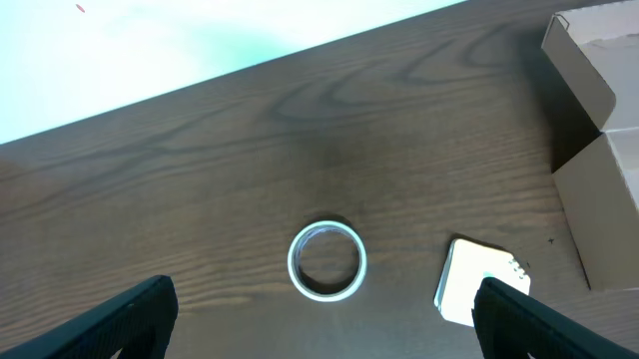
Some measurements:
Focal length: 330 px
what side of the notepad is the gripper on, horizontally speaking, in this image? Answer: left
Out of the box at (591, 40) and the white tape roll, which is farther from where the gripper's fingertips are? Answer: box
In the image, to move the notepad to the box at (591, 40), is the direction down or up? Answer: up
